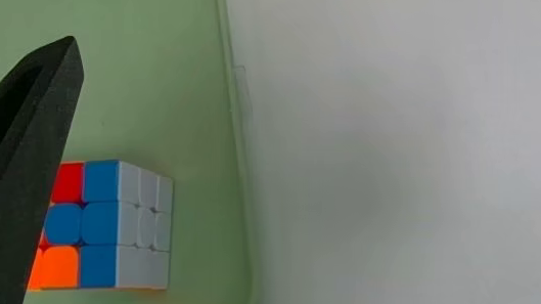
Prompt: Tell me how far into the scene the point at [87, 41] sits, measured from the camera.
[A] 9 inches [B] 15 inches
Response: [B] 15 inches

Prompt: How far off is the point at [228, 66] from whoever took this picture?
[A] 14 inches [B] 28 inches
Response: [A] 14 inches

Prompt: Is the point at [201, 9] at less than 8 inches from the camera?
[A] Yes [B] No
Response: [B] No

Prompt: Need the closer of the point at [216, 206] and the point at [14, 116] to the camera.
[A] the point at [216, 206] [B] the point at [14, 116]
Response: [B] the point at [14, 116]

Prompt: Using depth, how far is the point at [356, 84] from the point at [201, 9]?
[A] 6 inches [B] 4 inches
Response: [B] 4 inches

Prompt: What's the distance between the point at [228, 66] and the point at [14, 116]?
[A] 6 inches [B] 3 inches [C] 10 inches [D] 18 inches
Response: [C] 10 inches

